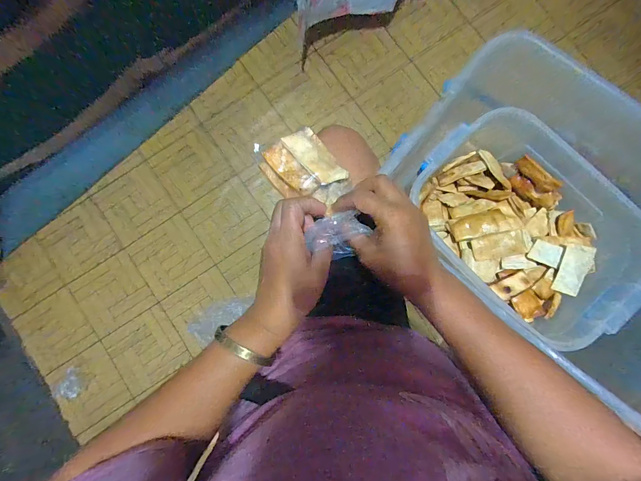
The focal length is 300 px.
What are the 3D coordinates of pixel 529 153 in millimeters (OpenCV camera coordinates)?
(337, -140, 487)

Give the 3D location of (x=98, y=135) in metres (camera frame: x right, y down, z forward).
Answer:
(-0.722, -0.343, 0.986)

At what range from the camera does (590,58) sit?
3.379 feet

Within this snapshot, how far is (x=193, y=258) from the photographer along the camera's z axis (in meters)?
0.927

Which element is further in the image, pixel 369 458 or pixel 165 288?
pixel 165 288

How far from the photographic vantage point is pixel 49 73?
0.800m

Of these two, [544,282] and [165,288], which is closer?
[544,282]

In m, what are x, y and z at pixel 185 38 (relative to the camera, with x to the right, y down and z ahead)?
(-0.434, -0.649, 0.974)

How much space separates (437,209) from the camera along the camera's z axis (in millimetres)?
571

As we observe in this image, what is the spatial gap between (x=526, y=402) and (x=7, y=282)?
133.5cm

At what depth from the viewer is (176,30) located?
0.947 metres

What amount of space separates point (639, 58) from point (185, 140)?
1.442 metres

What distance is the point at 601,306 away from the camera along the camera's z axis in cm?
45.3

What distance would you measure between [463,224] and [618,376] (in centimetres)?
29.7

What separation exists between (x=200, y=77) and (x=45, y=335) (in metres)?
0.973

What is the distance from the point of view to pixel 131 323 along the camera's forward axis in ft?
3.019

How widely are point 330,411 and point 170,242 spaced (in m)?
0.885

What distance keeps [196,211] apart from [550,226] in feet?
2.913

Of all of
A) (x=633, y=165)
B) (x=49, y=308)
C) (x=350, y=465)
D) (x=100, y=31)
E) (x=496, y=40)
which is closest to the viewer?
(x=350, y=465)

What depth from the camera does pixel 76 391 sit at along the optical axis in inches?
35.25

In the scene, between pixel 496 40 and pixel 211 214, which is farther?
pixel 211 214

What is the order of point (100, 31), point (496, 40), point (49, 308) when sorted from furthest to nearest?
point (49, 308)
point (100, 31)
point (496, 40)

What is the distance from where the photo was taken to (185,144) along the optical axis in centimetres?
96.4
